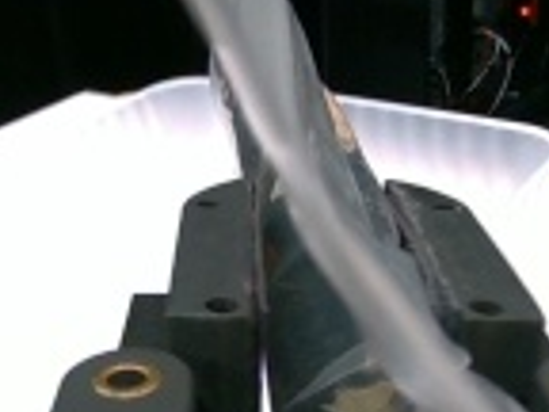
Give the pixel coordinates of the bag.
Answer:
(337,337)

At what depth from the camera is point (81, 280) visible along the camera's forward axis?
466 mm

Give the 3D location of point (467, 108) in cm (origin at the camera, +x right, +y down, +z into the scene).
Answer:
(48.0, -24.3, 209.8)

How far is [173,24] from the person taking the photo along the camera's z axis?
5.591ft

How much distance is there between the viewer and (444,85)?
6.662ft

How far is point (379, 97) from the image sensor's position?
179.8 centimetres

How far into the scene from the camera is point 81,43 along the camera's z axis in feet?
5.129

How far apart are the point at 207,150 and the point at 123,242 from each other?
73mm

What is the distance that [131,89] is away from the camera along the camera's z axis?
5.465 feet

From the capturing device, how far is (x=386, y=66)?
5.838ft

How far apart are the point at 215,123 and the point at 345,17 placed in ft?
4.255

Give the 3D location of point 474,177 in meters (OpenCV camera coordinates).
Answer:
(0.091, -0.013, 0.380)

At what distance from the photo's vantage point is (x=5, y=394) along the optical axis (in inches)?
14.96
